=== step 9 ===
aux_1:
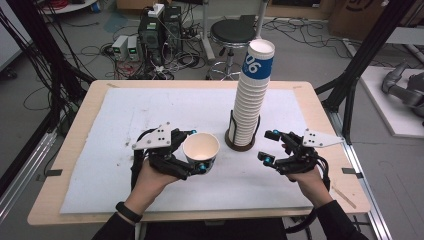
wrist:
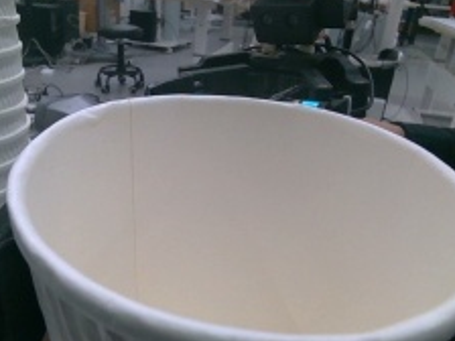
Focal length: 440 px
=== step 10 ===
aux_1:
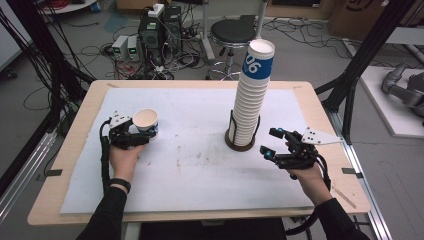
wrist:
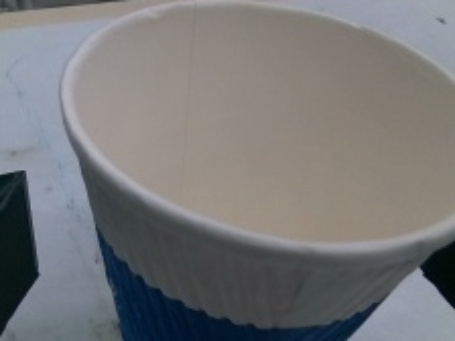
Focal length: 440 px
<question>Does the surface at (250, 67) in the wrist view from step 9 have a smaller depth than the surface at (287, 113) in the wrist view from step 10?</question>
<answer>No.</answer>
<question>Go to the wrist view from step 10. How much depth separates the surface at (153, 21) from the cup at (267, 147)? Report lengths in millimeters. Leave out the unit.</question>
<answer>23</answer>
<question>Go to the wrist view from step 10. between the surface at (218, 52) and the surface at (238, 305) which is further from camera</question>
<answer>surface at (218, 52)</answer>
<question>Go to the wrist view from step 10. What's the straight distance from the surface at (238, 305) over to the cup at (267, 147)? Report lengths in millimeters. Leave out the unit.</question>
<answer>52</answer>
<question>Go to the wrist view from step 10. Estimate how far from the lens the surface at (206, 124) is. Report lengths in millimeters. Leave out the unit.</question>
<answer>110</answer>
